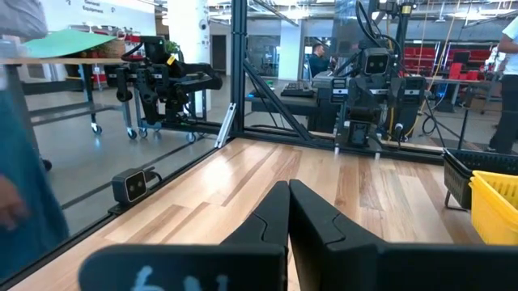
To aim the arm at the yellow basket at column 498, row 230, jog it 23.6 cm right and 12.3 cm down.
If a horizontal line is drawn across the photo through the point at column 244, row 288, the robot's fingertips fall above it.
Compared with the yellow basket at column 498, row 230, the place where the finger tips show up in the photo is higher.
